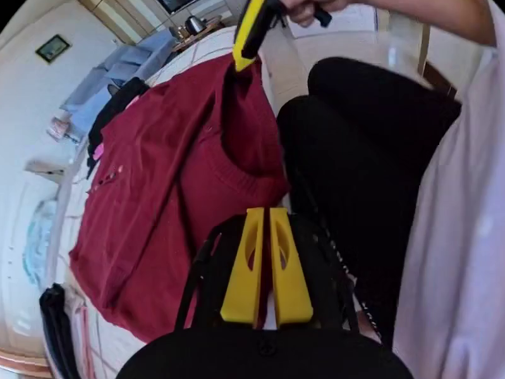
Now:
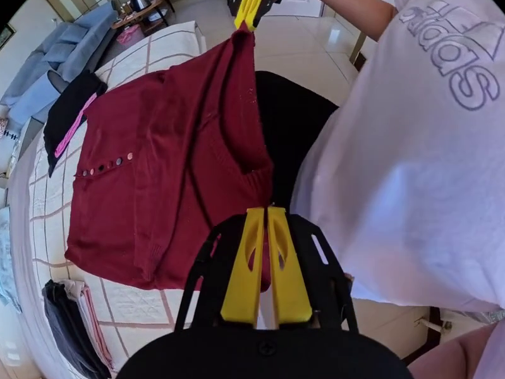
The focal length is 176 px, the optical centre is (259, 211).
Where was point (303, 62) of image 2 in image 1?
hidden
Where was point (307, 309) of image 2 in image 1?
on the gripper
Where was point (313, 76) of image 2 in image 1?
hidden
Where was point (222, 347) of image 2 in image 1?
on the gripper
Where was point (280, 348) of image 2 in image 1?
on the gripper
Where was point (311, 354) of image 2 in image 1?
on the gripper
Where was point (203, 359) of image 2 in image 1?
on the gripper
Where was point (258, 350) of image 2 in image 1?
on the gripper
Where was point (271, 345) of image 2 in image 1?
on the gripper
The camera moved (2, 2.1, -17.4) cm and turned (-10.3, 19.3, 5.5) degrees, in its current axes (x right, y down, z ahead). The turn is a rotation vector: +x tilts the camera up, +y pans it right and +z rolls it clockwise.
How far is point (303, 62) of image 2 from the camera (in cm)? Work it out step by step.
In image 1: hidden, so can't triangulate
Estimated depth ≈ 97.5 cm
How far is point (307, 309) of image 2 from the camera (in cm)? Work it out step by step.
In image 1: it moves with the camera, so can't triangulate
Estimated depth ≈ 6.3 cm
